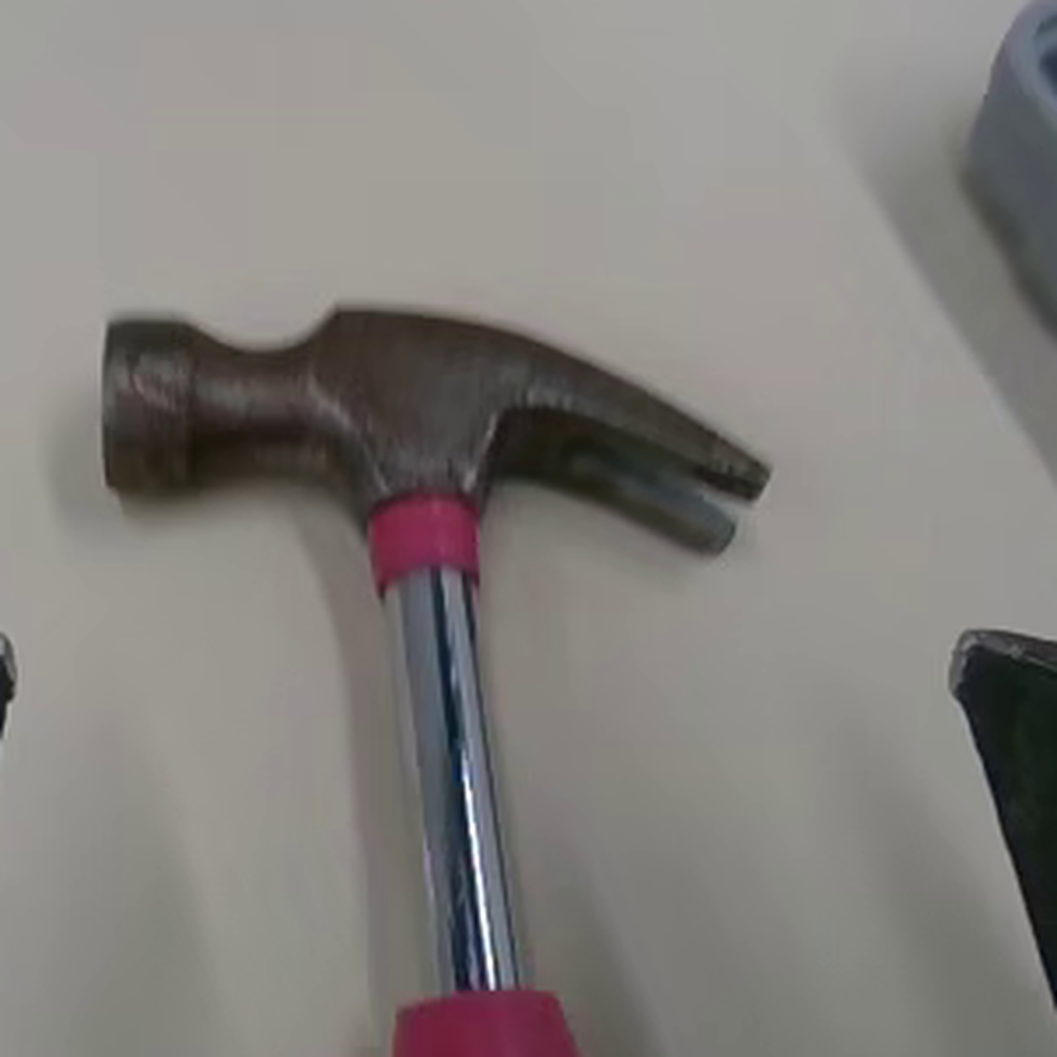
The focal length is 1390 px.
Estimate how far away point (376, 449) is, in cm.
15.2
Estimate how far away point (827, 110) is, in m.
0.194
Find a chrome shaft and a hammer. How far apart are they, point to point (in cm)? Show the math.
Chrome shaft: at (432, 603), depth ≈ 14.5 cm
Hammer: at (393, 411), depth ≈ 15.4 cm
Gap across the image ≈ 2.1 cm
Depth gap = 15.4 − 14.5 = 0.9 cm
Straight-line distance = √(gap across the image² + depth gap²) = √(2.1² + 0.9²) = 2.3 cm
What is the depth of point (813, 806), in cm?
14.3
